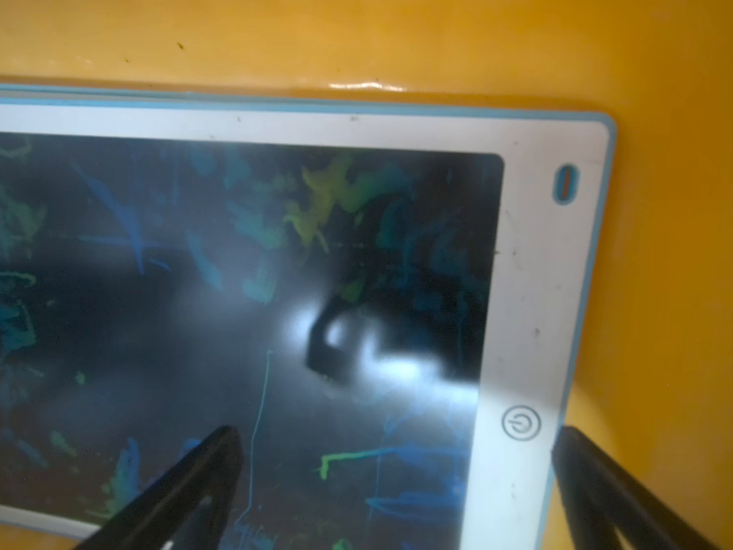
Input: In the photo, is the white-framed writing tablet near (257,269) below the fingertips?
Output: no
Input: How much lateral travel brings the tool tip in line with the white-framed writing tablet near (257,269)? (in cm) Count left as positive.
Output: 5
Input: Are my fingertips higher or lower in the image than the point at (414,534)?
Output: higher
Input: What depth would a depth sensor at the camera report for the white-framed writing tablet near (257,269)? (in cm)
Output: 11
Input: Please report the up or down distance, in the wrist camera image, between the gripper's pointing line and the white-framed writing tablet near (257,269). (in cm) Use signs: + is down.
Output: -3
